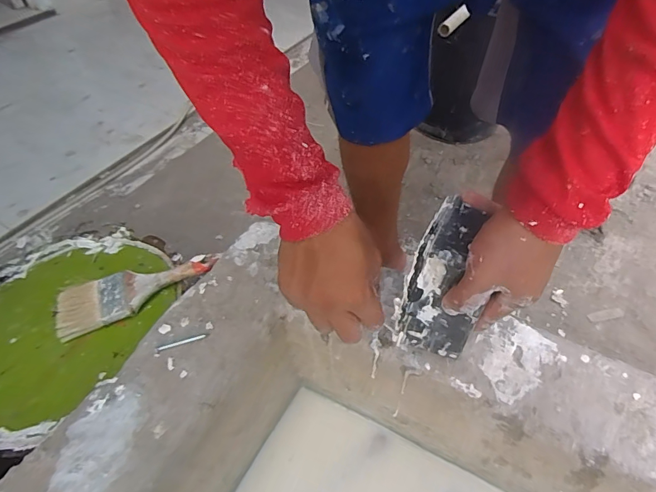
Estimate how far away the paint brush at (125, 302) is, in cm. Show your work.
Edges: (55, 321), (217, 257)
Real size across the line of sight ≈ 23.1 cm
Size in the image = √((217 − 55)² + (321 − 257)²) = 174 px
Focal length ≈ 410 px
Depth = focal length × real size ÷ size in the image = 410 × 23.1 ÷ 174 = 54.4 cm
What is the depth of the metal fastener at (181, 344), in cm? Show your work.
Edges: (155, 350), (207, 334)
Real size across the line of sight ≈ 5.4 cm
Size in the image = √((207 − 155)² + (350 − 334)²) = 54 px
Depth = focal length × real size ÷ size in the image = 410 × 5.4 ÷ 54 = 41.0 cm
